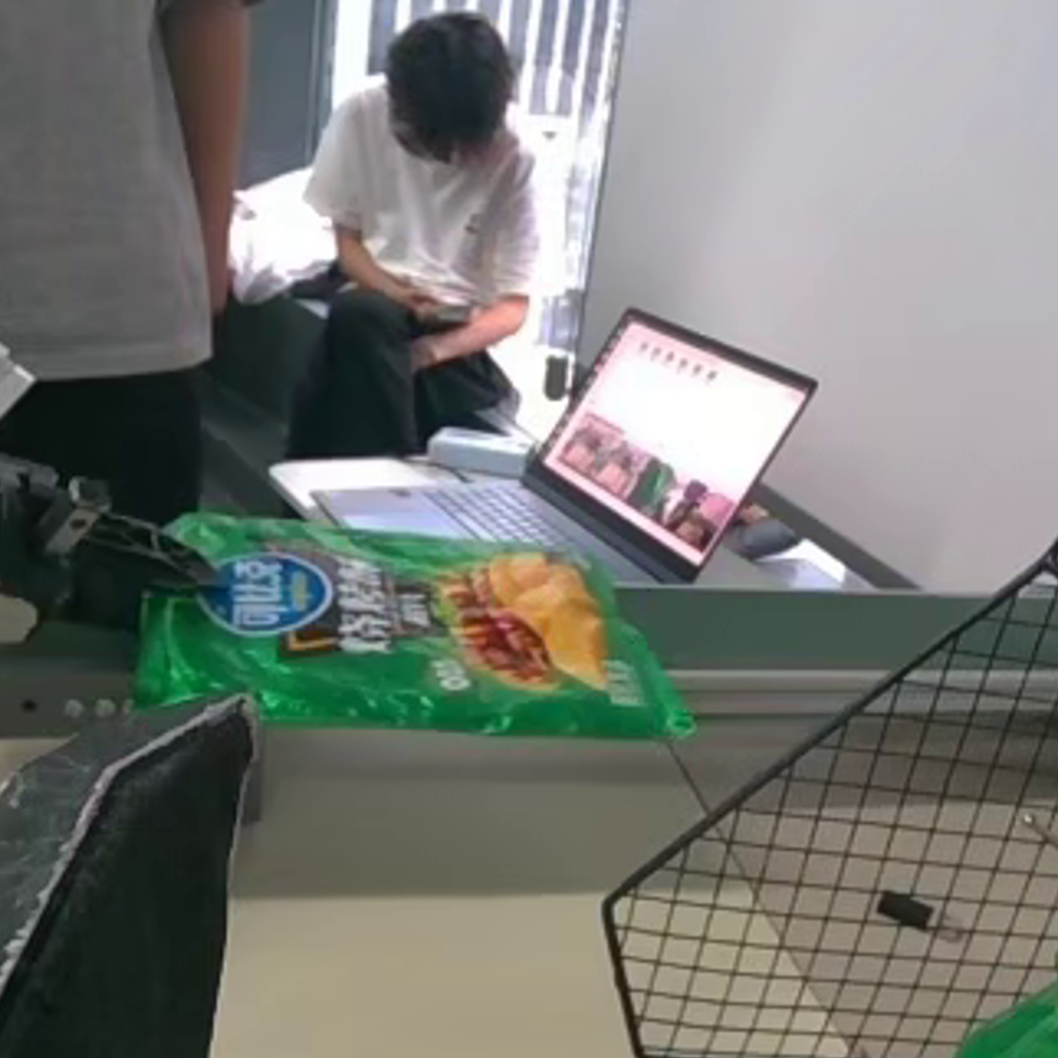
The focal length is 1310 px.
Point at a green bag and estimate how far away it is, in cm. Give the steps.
Pixel: (343, 629)
Edge pixels: (147, 608), (651, 656)
Size in the image = √((651 − 147)² + (656 − 608)²) = 506 px
Physical size ≈ 19.9 cm
Depth = focal length × physical size ÷ size in the image = 1310 × 19.9 ÷ 506 = 51.5 cm
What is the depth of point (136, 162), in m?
0.97
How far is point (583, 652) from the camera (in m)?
0.53
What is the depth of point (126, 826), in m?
0.07
